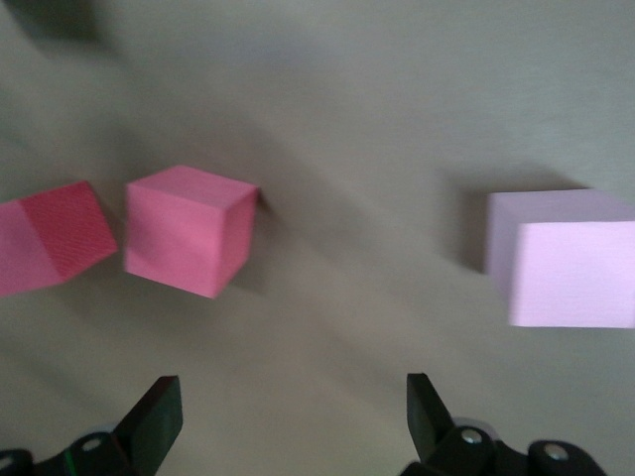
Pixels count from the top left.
Question: If we want the pink block located at [190, 215] and the pink cube located at [56, 233] less likely to touch, which way should the pink cube located at [56, 233] be nudged sideways in the picture, left or right?
Answer: left

Question: For a grab at the centre of this view, which way would the grab be too far relative to the pink block located at [190, 215], right or left?
Answer: right

Question: If you covered the left half of this photo with your hand, would most of the pink cube located at [56, 233] still be visible?
Answer: no

